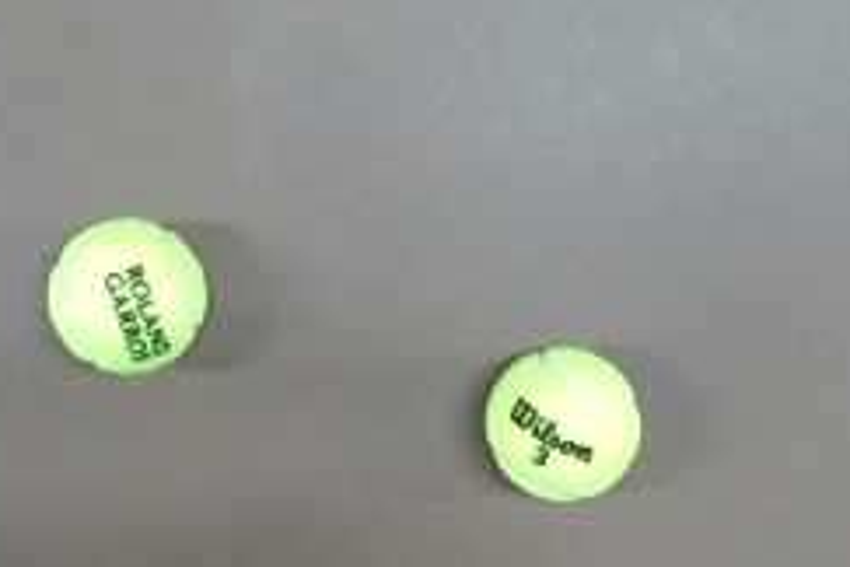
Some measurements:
The estimated width of the yellow-green tennis ball at (124, 281) is 2.6 in.
